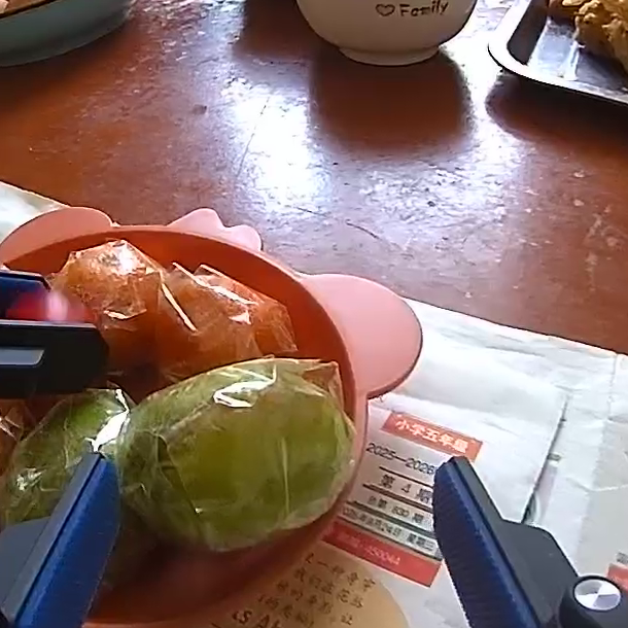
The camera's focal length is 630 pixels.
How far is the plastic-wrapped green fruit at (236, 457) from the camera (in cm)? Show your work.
Physical span ≈ 3.8 cm
Edge pixels: (212, 369), (261, 542)
Span in the image = √((261 − 212)² + (542 − 369)²) = 180 px
Distance from the camera = focal length × physical span ÷ span in the image = 630 × 3.8 ÷ 180 = 13.3 cm
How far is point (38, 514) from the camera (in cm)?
13.5
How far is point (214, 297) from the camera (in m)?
0.174
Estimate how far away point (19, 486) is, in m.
0.141
